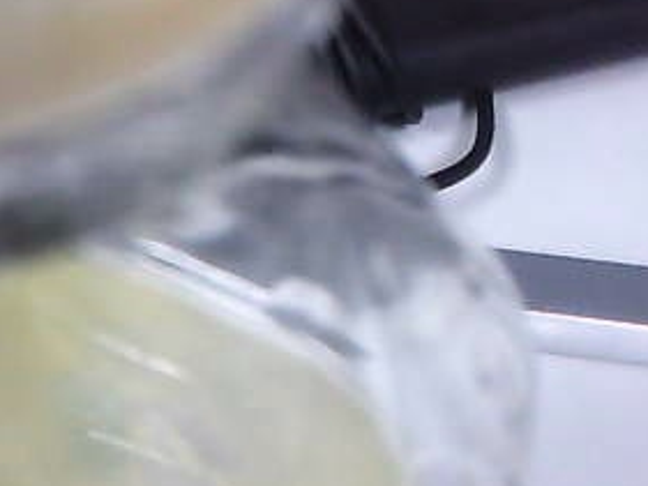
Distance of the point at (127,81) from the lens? Around 0.222 metres
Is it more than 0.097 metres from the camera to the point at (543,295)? Yep
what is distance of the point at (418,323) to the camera Around 0.196 metres
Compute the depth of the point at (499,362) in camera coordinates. Around 0.199 metres
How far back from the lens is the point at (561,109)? Around 0.254 metres
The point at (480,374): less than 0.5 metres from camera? Yep
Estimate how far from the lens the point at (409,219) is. Around 0.217 metres
